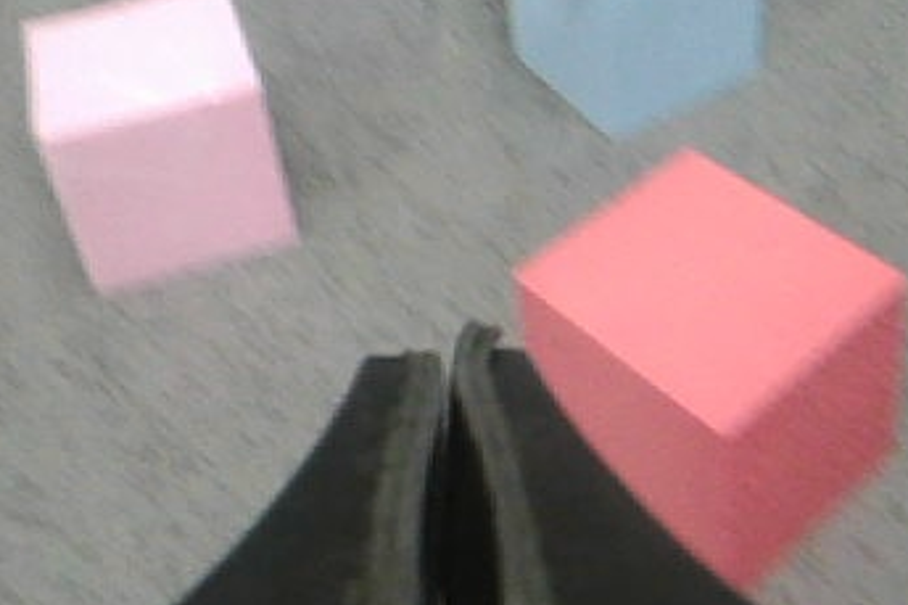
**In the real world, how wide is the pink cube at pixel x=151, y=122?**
The estimated width of the pink cube at pixel x=151, y=122 is 6.2 cm.

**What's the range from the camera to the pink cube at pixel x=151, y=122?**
By my estimate, the pink cube at pixel x=151, y=122 is 35.7 cm from the camera.

